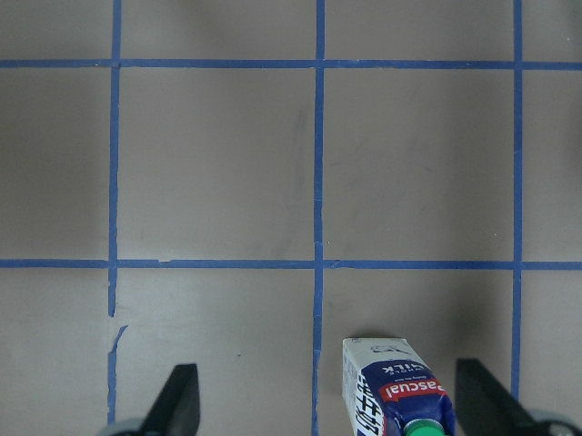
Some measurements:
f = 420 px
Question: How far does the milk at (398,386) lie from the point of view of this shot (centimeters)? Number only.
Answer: 34.4

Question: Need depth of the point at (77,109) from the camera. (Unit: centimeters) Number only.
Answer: 49.7

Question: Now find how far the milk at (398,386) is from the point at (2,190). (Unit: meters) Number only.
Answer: 0.491

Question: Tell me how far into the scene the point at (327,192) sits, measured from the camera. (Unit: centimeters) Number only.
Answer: 50.1

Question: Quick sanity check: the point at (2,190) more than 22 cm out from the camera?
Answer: yes

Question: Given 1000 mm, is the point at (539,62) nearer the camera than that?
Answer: yes

